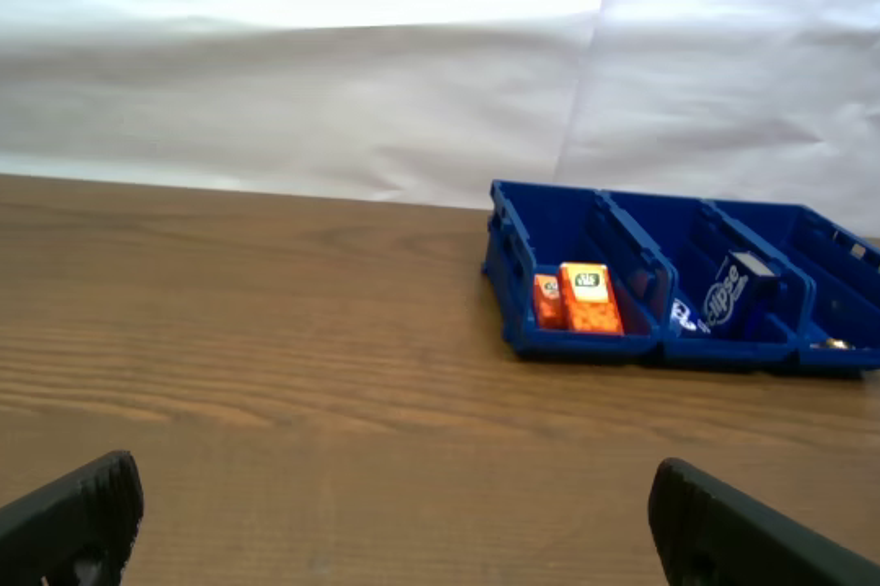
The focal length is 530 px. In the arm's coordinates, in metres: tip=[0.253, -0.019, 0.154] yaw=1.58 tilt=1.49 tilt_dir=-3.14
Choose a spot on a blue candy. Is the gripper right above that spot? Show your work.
Blue candy: pixel (726, 290)
Spot straight below the gripper: below the image
Offset right in the image ≈ 0.257 m
Offset up in the image ≈ 0.303 m
Image right, in the arm's axes = (cos(yaw), sin(yaw)) = (cos(1.58), sin(1.58)) = (-0.009, 1.000)
Image up, in the arm's axes = (-sin(yaw), cos(yaw)) = (-1.000, -0.009)
Move = offset right × image right + offset up × image up = 0.257 × (-0.009, 1.000) + 0.303 × (-1.000, -0.009) = (-0.305, 0.254) m
Target = tip + move = (0.253, -0.019) + (-0.305, 0.254) = (-0.052, 0.235) m
Length of the move = √((-0.305)² + 0.254²) = 0.397 m
Lined up (within 0.02 m)? 0.397 ≥ 0.02, so no
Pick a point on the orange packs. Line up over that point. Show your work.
Orange packs: pixel (587, 297)
Spot straight below the gripper: below the image
Offset right in the image ≈ 0.142 m
Offset up in the image ≈ 0.275 m
Image right, in the arm's axes = (cos(yaw), sin(yaw)) = (cos(1.58), sin(1.58)) = (-0.009, 1.000)
Image up, in the arm's axes = (-sin(yaw), cos(yaw)) = (-1.000, -0.009)
Move = offset right × image right + offset up × image up = 0.142 × (-0.009, 1.000) + 0.275 × (-1.000, -0.009) = (-0.276, 0.140) m
Target = tip + move = (0.253, -0.019) + (-0.276, 0.140) = (-0.023, 0.121) m
Length of the move = √((-0.276)² + 0.140²) = 0.309 m
Already lined up (within 0.02 m)? 0.309 ≥ 0.02, so no
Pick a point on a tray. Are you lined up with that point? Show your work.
Tray: pixel (510, 277)
Spot straight below the gripper: below the image
Offset right in the image ≈ 0.087 m
Offset up in the image ≈ 0.287 m
Image right, in the arm's axes = (cos(yaw), sin(yaw)) = (cos(1.58), sin(1.58)) = (-0.009, 1.000)
Image up, in the arm's axes = (-sin(yaw), cos(yaw)) = (-1.000, -0.009)
Move = offset right × image right + offset up × image up = 0.087 × (-0.009, 1.000) + 0.287 × (-1.000, -0.009) = (-0.288, 0.084) m
Target = tip + move = (0.253, -0.019) + (-0.288, 0.084) = (-0.035, 0.065) m
Length of the move = √((-0.288)² + 0.084²) = 0.300 m
Lined up (within 0.02 m)? 0.300 ≥ 0.02, so no
